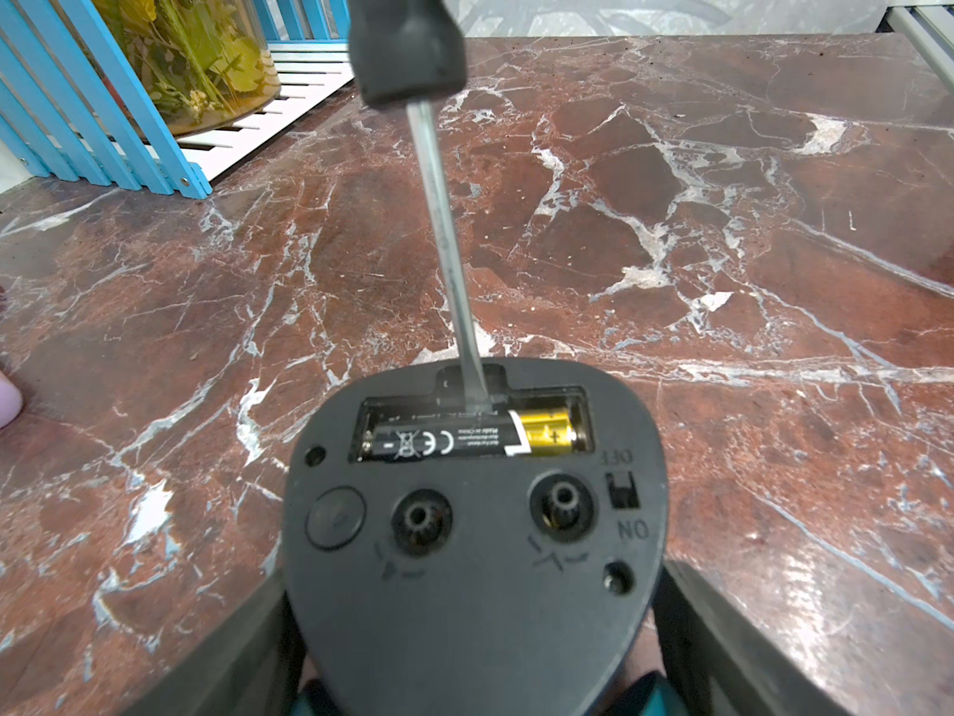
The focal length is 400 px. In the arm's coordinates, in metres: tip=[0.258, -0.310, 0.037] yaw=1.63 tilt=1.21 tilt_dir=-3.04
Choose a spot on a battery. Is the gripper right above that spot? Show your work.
Battery: at (403, 438)
Going straight down, the gripper lands at: (482, 582)
Gap right in the picture ≈ -0.016 m
Gap up in the picture ≈ 0.023 m
Picture right, in the arm's axes = (cos(yaw), sin(yaw)) = (cos(1.63), sin(1.63)) = (-0.059, 0.998)
Picture up, in the arm's axes = (-sin(yaw), cos(yaw)) = (-0.998, -0.059)
Move = gap right × picture right + gap up × picture up = -0.016 × (-0.059, 0.998) + 0.023 × (-0.998, -0.059) = (-0.022, -0.017) m
Goal = tip + move = (0.258, -0.310) + (-0.022, -0.017) = (0.236, -0.327) m
Distance to move = √((-0.022)² + (-0.017)²) = 0.028 m
Lined up (within 0.02 m)? 0.028 ≥ 0.02, so no
